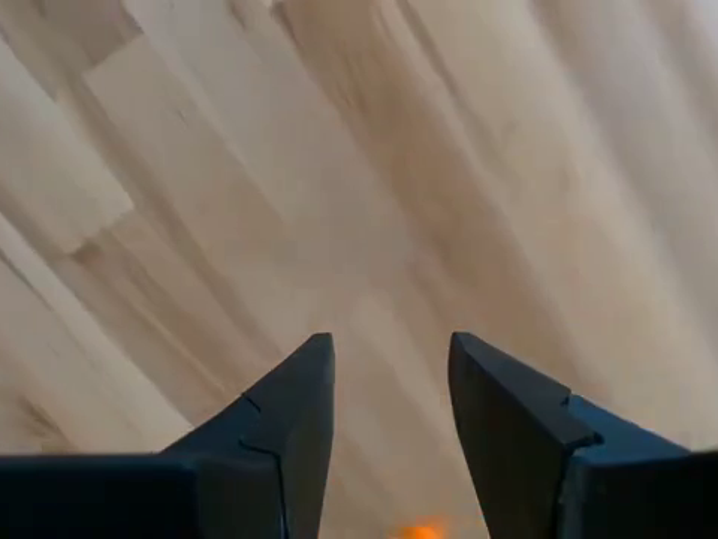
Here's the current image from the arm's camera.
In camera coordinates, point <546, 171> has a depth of 0.219 metres.
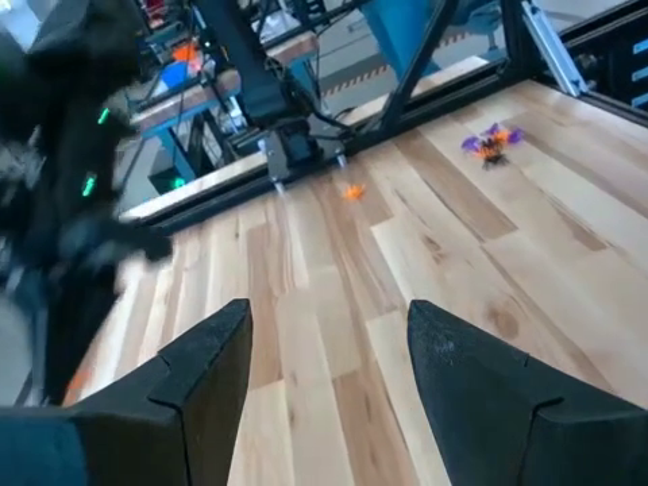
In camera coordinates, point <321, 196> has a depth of 0.638 metres.
